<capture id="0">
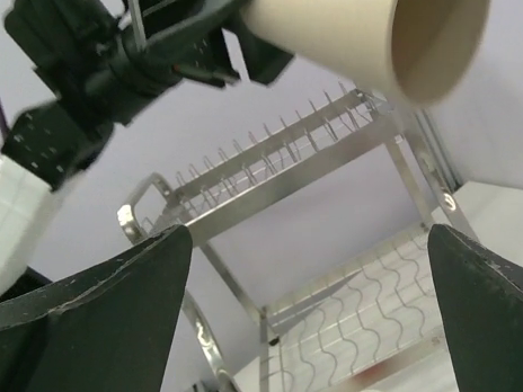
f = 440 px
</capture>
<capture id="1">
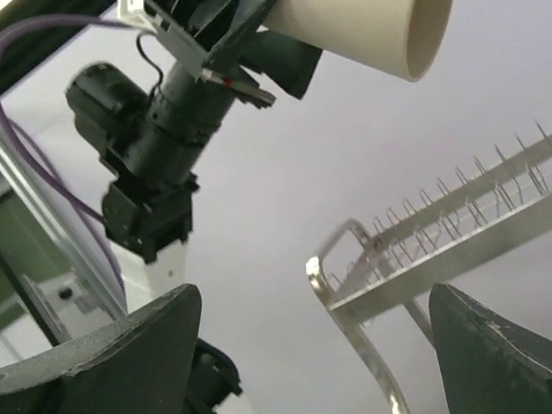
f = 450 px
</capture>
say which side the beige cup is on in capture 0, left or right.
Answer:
Right
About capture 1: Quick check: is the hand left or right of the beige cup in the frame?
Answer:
Left
